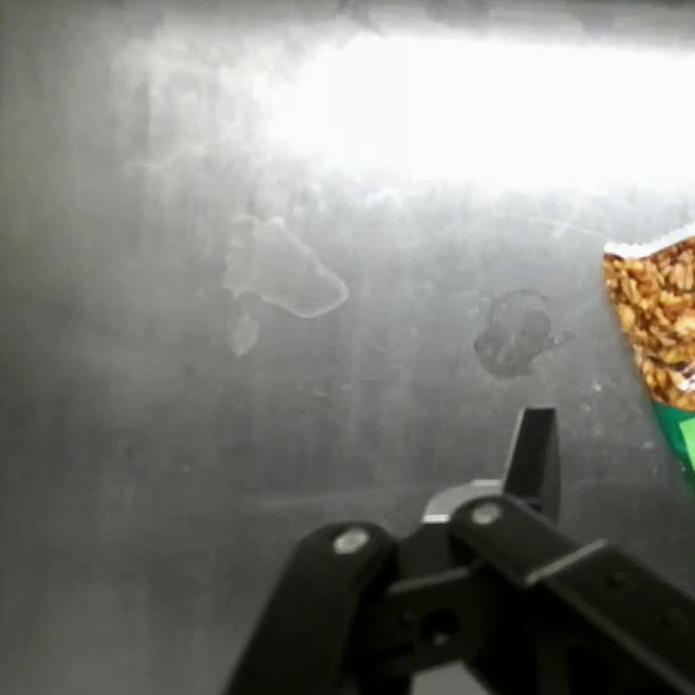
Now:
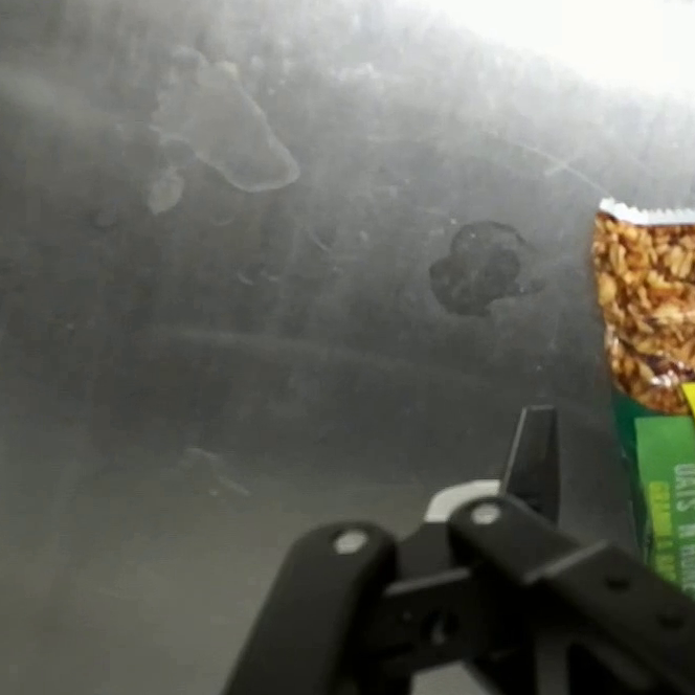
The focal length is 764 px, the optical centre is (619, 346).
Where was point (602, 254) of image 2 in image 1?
[616, 289]
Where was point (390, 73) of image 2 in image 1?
[406, 190]
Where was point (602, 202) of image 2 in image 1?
[606, 246]
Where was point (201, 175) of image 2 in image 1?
[270, 314]
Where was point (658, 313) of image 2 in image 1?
[678, 327]
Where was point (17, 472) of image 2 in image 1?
[163, 612]
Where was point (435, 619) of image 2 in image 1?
on the gripper
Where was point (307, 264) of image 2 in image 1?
[370, 367]
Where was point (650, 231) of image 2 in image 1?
[653, 260]
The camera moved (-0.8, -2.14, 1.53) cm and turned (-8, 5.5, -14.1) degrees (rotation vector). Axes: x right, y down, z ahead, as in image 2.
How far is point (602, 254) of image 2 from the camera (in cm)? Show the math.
In image 1: (616, 289)
Lens distortion: small
Without the rotation = (616, 289) rotated by (8, -5.5, 14.1) degrees = (570, 172)
Parallax in y = 172 - 254 = -82 px
Pixels from centre = 172 - 346 = -174 px
Depth = (focal length * move down - pixels from centre * move ahead) / parallax = (764 * (-2.14) - (-174) * 1.53) / (-82) = (-1634.96 - (-266.22)) / (-82) = -1368.74 / (-82) = 16.7 cm
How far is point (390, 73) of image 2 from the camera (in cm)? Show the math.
In image 1: (406, 190)
Lens distortion: small
Without the rotation = (406, 190) rotated by (8, -5.5, 14.1) degrees = (376, 8)
Parallax in y = 8 - 73 = -65 px
Pixels from centre = 8 - 346 = -338 px
Depth = (focal length * move down - pixels from centre * move ahead) / parallax = (764 * (-2.14) - (-338) * 1.53) / (-65) = (-1634.96 - (-517.14)) / (-65) = -1117.82 / (-65) = 17.2 cm
